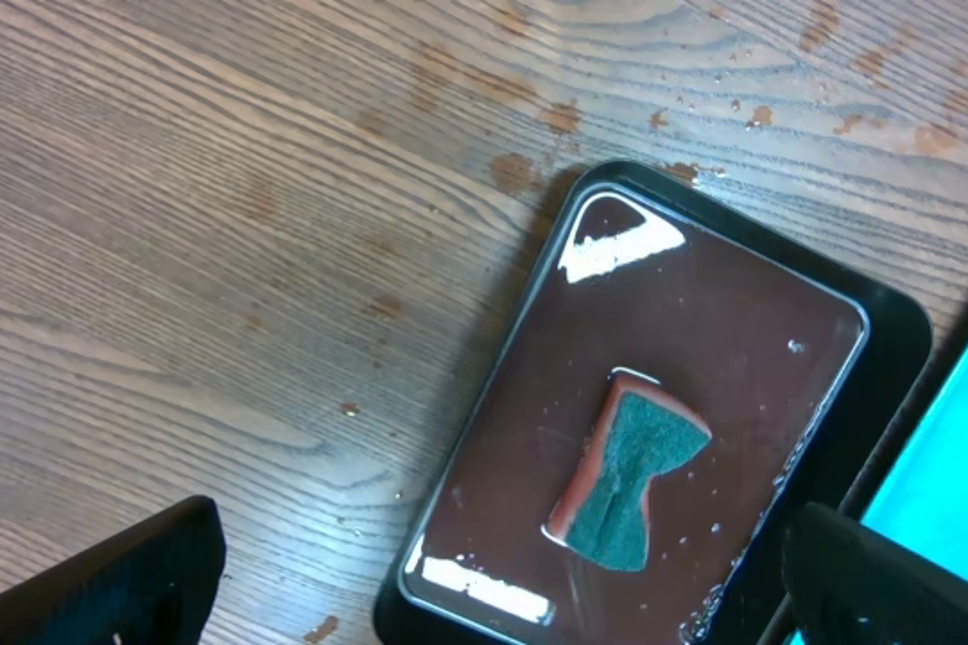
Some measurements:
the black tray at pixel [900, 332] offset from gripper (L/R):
Right by 196 millimetres.
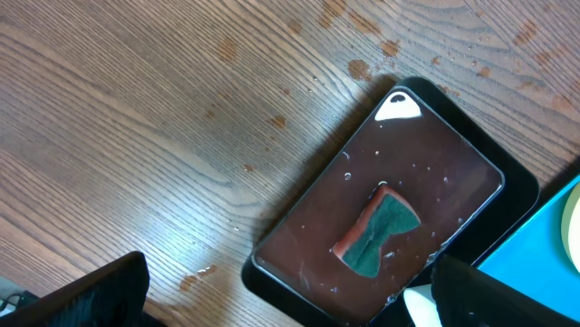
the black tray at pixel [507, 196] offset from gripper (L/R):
Right by 232 millimetres.
